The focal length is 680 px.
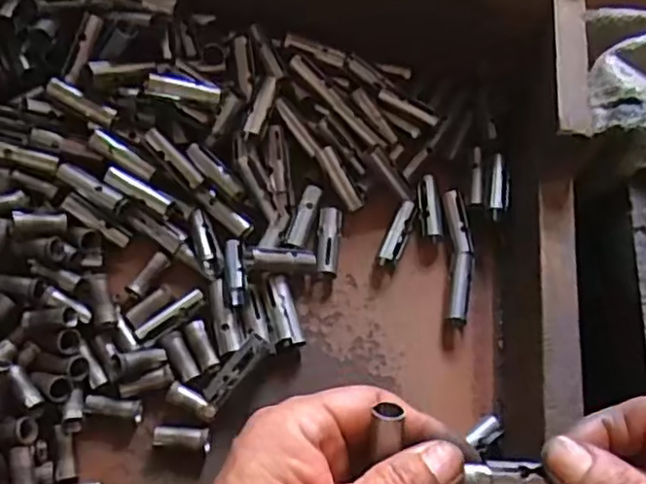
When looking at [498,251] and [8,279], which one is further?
[498,251]

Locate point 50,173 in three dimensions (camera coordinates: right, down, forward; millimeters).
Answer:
(-138, -35, 346)

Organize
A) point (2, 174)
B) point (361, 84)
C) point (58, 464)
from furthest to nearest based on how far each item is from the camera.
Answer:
point (361, 84) → point (2, 174) → point (58, 464)

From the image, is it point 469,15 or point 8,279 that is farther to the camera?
point 469,15

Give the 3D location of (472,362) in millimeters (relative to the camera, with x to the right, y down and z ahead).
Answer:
(75, 61, 342)

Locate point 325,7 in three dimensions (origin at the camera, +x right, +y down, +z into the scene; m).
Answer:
(0.002, -0.157, 0.456)

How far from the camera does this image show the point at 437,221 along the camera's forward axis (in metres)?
0.36

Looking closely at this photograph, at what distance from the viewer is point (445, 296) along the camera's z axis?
0.35 metres

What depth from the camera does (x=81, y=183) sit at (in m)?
0.34

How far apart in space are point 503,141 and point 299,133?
0.368 ft

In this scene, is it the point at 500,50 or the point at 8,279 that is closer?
the point at 8,279

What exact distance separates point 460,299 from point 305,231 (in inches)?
3.44

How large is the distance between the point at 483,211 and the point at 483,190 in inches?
0.46

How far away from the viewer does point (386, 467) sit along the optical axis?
22.1 cm

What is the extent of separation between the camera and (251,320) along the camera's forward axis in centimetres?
33.2

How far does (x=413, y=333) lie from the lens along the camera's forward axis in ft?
1.14

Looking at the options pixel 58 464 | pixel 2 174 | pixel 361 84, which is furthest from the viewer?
pixel 361 84

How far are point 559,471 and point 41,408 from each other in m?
0.22

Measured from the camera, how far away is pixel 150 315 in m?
0.33

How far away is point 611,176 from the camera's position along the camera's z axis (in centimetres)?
36.0

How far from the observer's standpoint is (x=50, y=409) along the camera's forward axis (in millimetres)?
305

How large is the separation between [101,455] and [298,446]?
136 mm

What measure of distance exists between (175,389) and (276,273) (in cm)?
7.3
